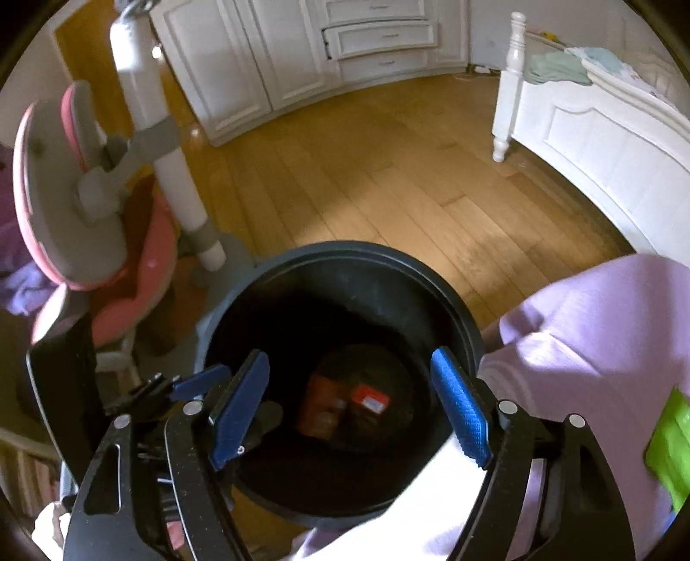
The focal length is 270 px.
The distance from the camera to the bin at (x=341, y=276) is 0.313 meters.
The distance from the camera to the wooden plank floor at (x=388, y=173) is 0.959 meters.
The distance from the camera to the point at (x=378, y=104) is 1.294 meters.
The distance from the camera to the point at (x=326, y=68) is 1.250 meters.
